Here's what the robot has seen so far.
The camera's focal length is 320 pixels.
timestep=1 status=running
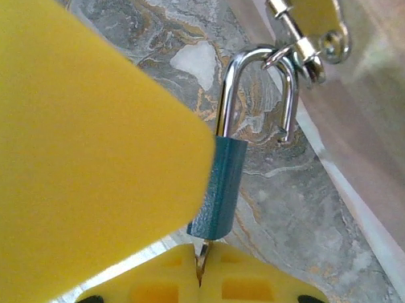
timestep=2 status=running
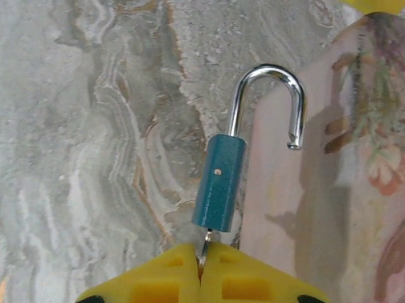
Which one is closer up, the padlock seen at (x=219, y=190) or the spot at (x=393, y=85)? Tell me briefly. Looks like the padlock seen at (x=219, y=190).
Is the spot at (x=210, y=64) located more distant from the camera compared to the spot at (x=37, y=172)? Yes.
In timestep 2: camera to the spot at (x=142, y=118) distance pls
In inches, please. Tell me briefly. 6.7 inches from the camera.
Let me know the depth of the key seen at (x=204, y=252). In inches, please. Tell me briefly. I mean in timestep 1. Maybe 3.3 inches.
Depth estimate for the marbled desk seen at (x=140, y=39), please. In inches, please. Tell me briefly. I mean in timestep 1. I'd estimate 5.4 inches.
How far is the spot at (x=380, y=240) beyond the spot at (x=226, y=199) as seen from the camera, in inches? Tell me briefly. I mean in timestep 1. Just about 1.7 inches.
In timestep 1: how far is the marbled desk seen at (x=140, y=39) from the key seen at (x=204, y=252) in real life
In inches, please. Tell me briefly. About 3.9 inches, straight-line.
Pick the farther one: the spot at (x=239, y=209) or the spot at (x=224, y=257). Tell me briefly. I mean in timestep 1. Farther: the spot at (x=239, y=209)
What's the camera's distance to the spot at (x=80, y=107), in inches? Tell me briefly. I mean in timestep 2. 6.4 inches, roughly.
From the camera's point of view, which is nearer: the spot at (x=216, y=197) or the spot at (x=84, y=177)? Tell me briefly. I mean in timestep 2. That's the spot at (x=216, y=197).
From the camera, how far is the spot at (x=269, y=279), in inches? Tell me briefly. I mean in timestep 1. Roughly 2.8 inches.
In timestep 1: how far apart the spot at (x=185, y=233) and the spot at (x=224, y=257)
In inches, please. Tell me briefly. I get 2.0 inches.
